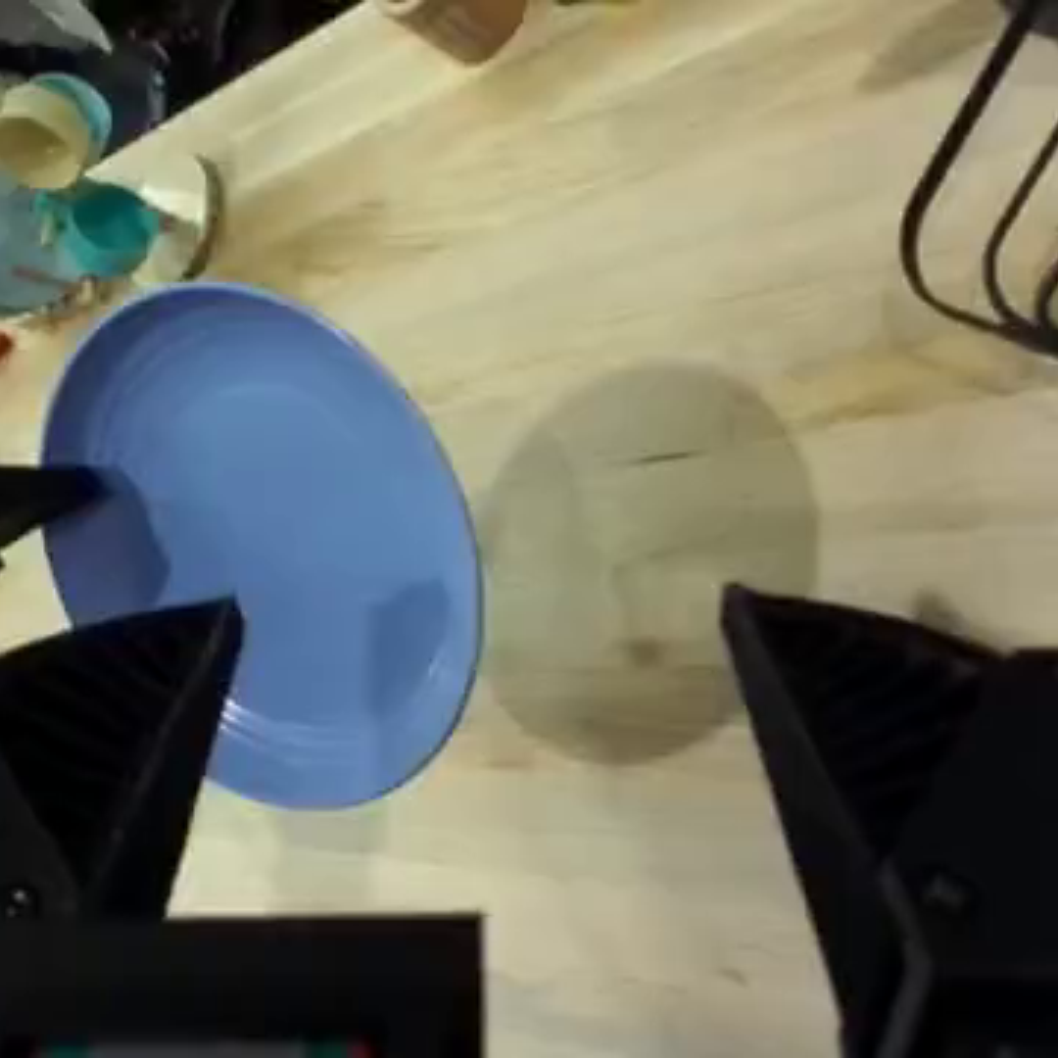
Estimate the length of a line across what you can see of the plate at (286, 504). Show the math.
Actual span ≈ 16.9 cm
Edges: (90, 337), (442, 740)
Span in the image = √((442 − 90)² + (740 − 337)²) = 535 px
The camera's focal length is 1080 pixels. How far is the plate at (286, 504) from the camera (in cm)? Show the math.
Depth = focal length × actual span ÷ span in the image = 1080 × 16.9 ÷ 535 = 34.1 cm
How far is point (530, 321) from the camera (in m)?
0.53
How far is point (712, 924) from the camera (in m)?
0.43
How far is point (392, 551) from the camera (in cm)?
33.0
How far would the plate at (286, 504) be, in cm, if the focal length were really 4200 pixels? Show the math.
Depth = focal length × actual span ÷ span in the image = 4200 × 16.9 ÷ 535 = 132.7 cm
